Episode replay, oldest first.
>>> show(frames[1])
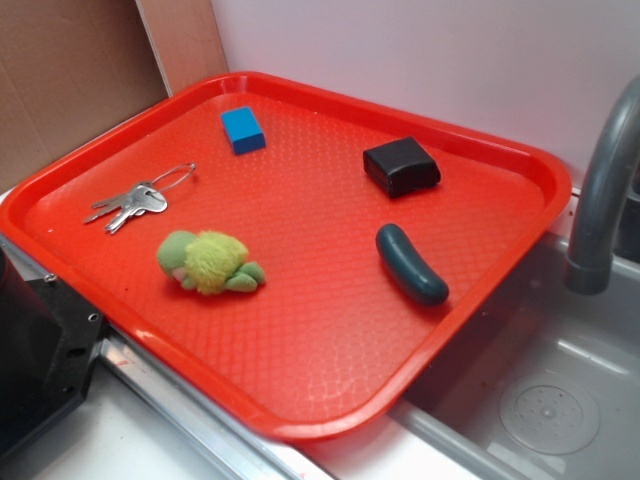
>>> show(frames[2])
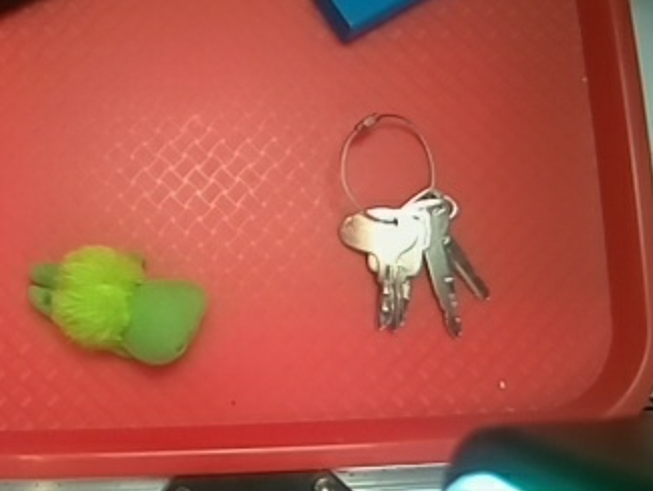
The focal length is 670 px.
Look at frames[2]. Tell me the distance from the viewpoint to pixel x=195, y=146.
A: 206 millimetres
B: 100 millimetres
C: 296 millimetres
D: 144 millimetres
C

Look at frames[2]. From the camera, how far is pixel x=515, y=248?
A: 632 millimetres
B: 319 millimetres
B

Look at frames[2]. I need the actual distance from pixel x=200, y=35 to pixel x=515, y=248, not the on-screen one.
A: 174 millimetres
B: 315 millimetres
A

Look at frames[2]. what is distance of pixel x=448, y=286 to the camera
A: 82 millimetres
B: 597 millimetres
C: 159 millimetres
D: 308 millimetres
D

